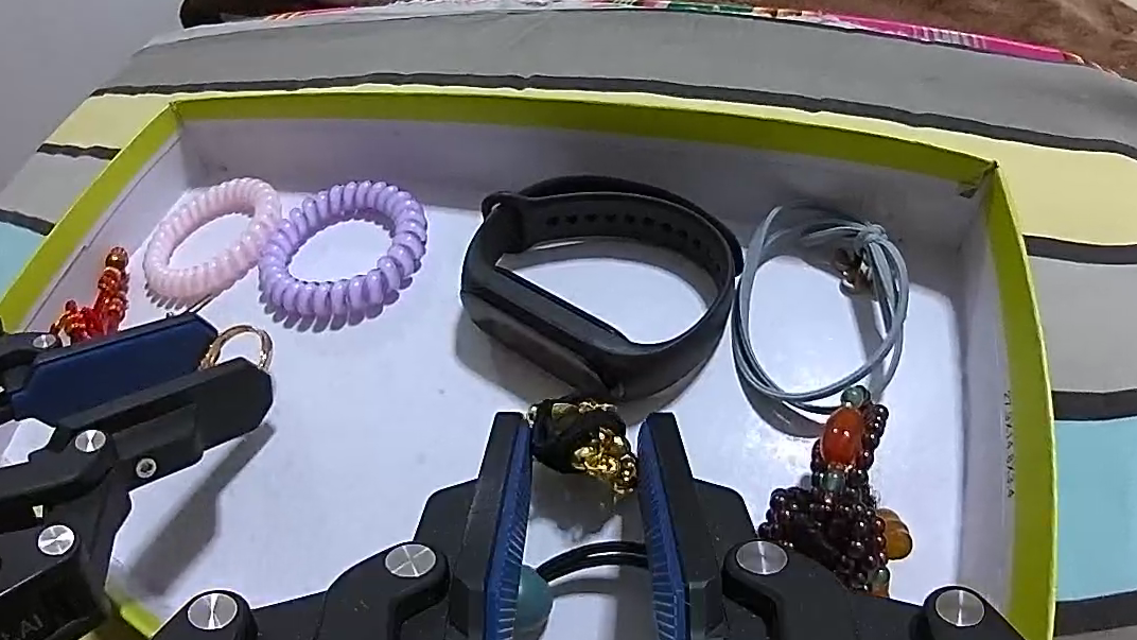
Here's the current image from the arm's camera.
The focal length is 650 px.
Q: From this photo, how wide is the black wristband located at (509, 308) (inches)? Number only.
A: 2.5
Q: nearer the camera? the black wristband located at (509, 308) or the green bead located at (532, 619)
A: green bead
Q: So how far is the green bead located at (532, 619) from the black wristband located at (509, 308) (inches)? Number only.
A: 2.6
